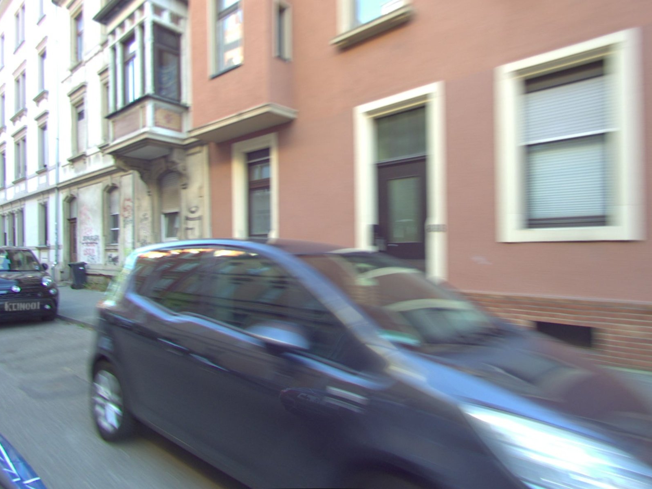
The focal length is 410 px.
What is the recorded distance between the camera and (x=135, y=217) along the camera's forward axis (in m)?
11.9

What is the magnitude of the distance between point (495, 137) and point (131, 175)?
35.2 feet

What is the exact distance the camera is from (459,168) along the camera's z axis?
567 centimetres

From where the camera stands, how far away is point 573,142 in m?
5.14

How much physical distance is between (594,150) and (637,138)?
0.56 meters

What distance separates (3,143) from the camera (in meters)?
22.5

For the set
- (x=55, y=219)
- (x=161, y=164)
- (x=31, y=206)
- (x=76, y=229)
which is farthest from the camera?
(x=31, y=206)

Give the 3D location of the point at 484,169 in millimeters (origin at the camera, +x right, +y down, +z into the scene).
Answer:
(2119, -974, 5457)

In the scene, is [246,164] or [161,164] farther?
[161,164]

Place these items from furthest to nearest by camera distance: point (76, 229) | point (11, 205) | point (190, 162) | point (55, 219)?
point (11, 205) > point (55, 219) > point (76, 229) > point (190, 162)

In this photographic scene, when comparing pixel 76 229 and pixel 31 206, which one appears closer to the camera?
pixel 76 229

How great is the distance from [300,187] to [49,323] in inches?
246

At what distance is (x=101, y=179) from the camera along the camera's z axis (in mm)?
13662

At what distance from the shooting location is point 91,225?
1438 cm

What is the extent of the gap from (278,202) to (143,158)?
16.9 feet

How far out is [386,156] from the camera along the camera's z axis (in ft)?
23.9

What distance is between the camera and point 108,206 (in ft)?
45.2

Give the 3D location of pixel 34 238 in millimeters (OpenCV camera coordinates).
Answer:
(-13579, -260, 18806)

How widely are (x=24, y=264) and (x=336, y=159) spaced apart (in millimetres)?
8435

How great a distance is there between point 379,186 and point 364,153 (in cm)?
60

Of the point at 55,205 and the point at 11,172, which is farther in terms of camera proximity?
the point at 11,172

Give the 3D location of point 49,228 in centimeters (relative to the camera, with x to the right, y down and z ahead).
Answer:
(-1189, -68, 1737)

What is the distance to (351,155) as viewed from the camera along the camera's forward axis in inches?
271
